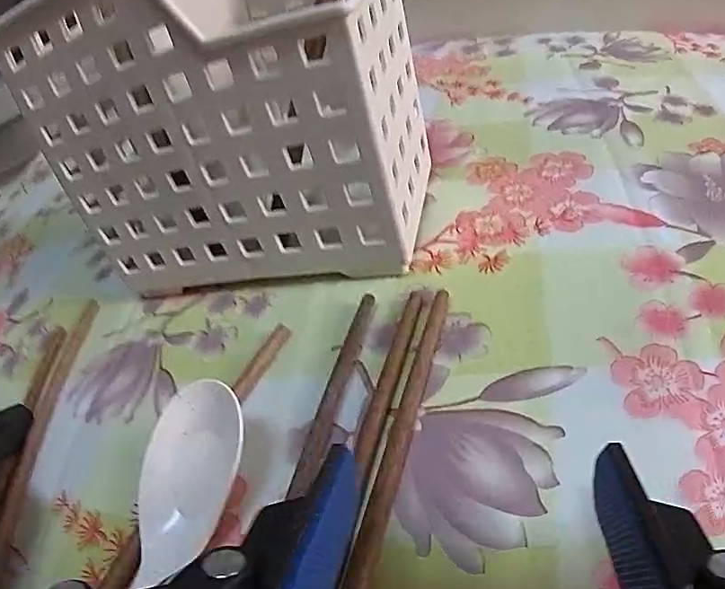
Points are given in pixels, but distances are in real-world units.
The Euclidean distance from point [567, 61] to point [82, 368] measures 13.6 in.
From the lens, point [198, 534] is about 5.9 in away.
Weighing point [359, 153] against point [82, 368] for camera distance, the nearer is point [359, 153].
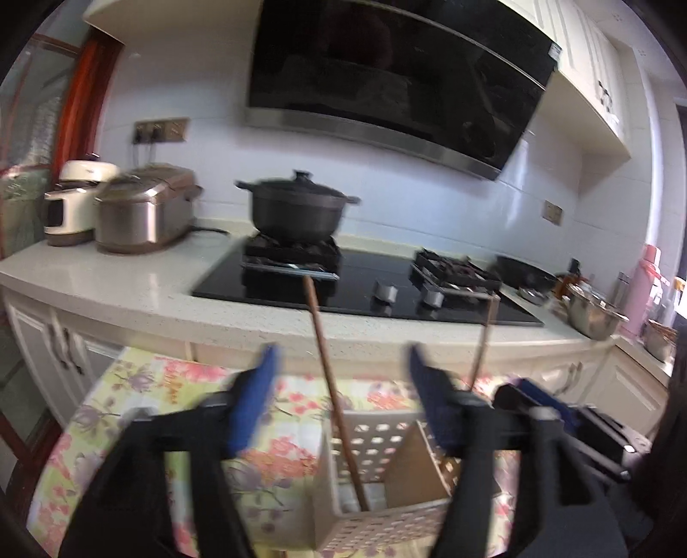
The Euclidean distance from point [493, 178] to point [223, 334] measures 38.9 in.
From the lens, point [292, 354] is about 14.3 in away.
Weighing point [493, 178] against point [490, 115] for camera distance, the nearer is point [490, 115].
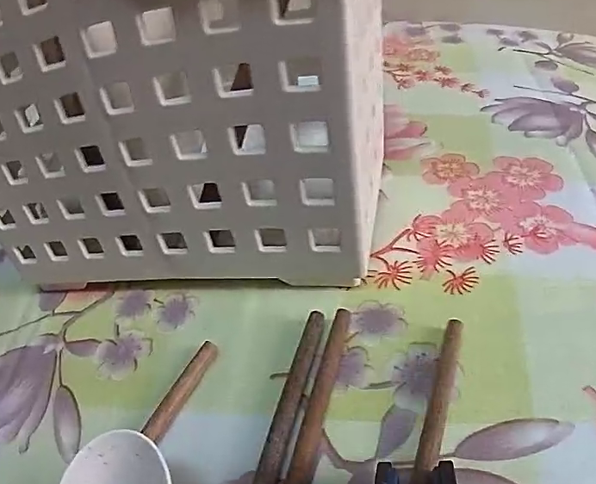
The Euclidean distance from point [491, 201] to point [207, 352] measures 4.8 in.
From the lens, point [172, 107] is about 5.4 in away.
